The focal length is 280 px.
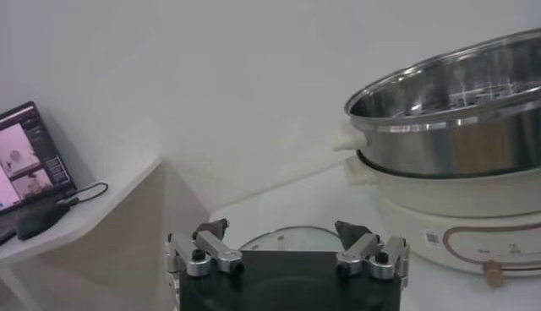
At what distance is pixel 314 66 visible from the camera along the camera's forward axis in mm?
685

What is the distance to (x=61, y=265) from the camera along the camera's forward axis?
0.89 metres

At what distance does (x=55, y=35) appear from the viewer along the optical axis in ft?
2.21

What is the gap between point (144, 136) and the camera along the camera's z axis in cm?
75.0

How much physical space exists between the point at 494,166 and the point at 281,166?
536 millimetres

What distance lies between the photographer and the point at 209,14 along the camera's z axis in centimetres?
65.3

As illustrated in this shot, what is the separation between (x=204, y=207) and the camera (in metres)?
0.81

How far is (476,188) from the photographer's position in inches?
11.27

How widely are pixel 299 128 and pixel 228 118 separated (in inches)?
7.40

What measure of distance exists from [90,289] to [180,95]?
741mm

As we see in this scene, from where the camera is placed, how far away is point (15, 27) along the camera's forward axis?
2.201 ft

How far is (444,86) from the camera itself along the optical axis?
471 mm

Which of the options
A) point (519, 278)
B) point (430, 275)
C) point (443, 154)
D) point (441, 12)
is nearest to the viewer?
point (443, 154)

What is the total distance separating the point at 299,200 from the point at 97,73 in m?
0.60

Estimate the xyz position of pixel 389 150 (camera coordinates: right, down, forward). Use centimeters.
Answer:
(14.2, -0.7, 33.4)

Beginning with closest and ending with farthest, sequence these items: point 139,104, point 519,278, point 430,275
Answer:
point 519,278, point 430,275, point 139,104

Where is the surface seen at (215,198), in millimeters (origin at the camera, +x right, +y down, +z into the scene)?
(-161, 120, 803)

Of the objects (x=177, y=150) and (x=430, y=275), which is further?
(x=177, y=150)

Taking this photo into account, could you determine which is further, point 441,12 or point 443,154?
point 441,12

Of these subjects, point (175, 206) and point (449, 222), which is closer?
point (449, 222)

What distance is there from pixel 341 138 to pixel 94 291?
100.1 cm

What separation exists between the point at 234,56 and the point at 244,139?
0.697 ft

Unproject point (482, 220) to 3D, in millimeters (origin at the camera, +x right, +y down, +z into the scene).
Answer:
(234, 72, 306)
